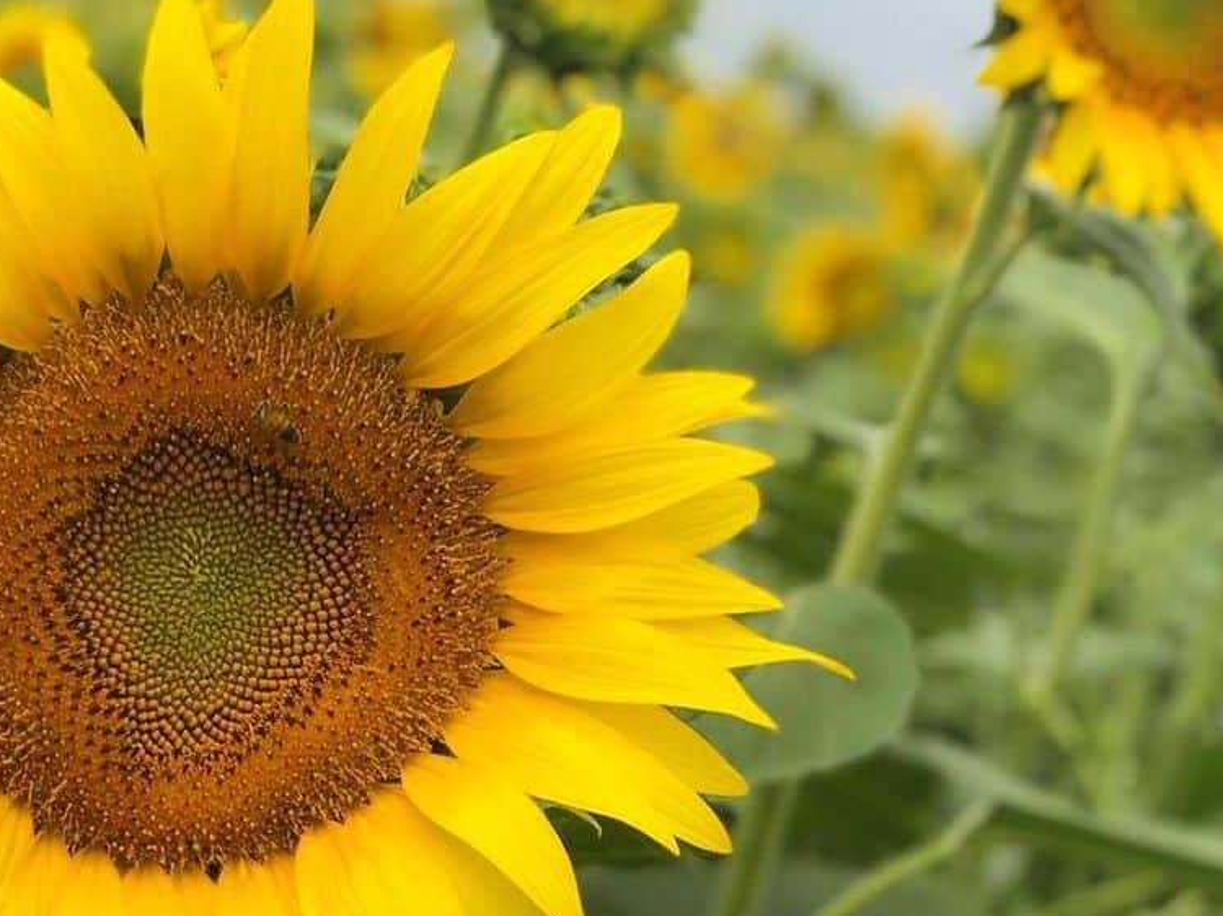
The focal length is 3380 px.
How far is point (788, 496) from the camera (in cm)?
110.7
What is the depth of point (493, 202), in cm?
75.3
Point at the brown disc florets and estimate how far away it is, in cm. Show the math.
Pixel: (211, 577)
Endpoints: (67, 841), (336, 334)
Size in pixels = √((336 - 67)² + (841 - 334)²) = 574 px
Physical size ≈ 13.1 cm
Depth = focal length × physical size / size in pixels = 3380 × 13.1 / 574 = 77.1 cm
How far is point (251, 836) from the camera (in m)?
0.759
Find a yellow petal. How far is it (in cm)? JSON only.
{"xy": [269, 140], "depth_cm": 74.2}
